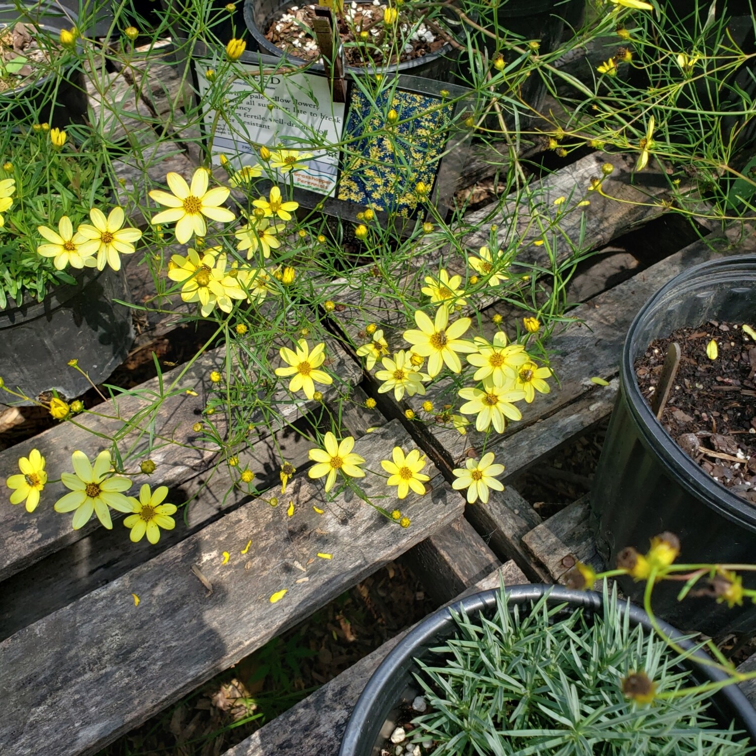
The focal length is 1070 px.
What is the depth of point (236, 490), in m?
0.705
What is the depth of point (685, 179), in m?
0.819
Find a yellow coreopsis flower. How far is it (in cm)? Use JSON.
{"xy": [191, 205], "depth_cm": 60.4}
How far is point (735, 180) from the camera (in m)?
0.791
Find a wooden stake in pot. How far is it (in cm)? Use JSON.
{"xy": [330, 51], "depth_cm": 66.3}
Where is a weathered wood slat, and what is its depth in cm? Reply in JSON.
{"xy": [451, 560], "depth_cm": 64.6}
